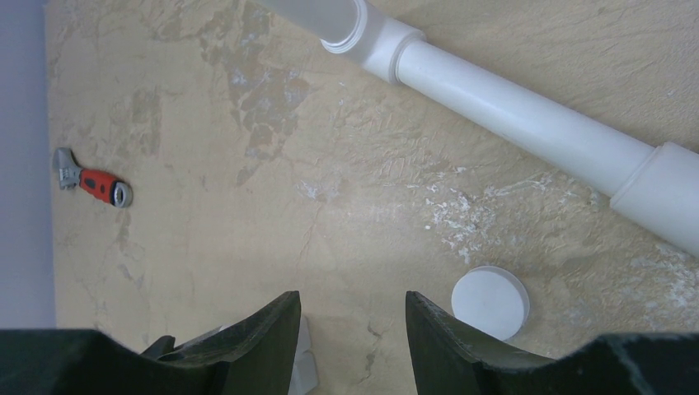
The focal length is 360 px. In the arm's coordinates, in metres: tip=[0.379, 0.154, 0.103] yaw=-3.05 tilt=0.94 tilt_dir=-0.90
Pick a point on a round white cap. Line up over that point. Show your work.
Round white cap: pixel (490, 302)
Going straight down, the gripper lands at: (439, 260)
Gap right in the picture ≈ 0.033 m
Gap up in the picture ≈ -0.018 m
Picture right, in the arm's axes = (cos(yaw), sin(yaw)) = (cos(-3.05), sin(-3.05)) = (-0.996, -0.091)
Picture up, in the arm's axes = (-sin(yaw), cos(yaw)) = (0.091, -0.996)
Move = gap right · picture right + gap up · picture up = 0.033 · (-0.996, -0.091) + (-0.018) · (0.091, -0.996) = (-0.035, 0.015) m
New position = tip + move = (0.379, 0.154) + (-0.035, 0.015) = (0.344, 0.169) m
Distance to move = √((-0.035)² + 0.015²) = 0.038 m
Lined up already (within 0.02 m)? 0.038 ≥ 0.02, so no
